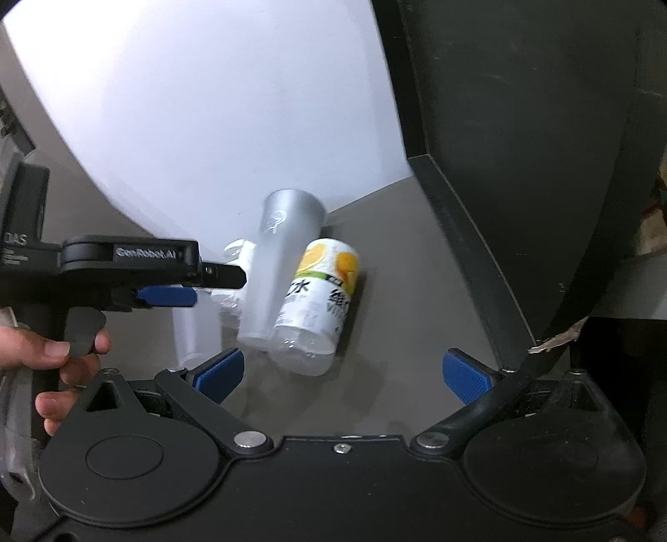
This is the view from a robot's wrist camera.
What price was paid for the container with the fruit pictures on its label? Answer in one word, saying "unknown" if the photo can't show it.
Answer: Unknown
How far is the spot at pixel (396, 300) from the spot at pixel (240, 428)? Give it in centimetres. Reply in plain English.
Answer: It's about 25.6 cm.
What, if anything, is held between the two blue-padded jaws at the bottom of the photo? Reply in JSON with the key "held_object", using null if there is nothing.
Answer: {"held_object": null}
The spot at pixel (396, 300) vs the spot at pixel (327, 123), which is nearer the lens? Reply in plain English.
Answer: The spot at pixel (396, 300) is closest.
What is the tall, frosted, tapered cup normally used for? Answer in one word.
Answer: Drinking
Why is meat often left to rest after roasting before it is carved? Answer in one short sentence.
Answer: Resting helps the meat keep its juices when it is cut.
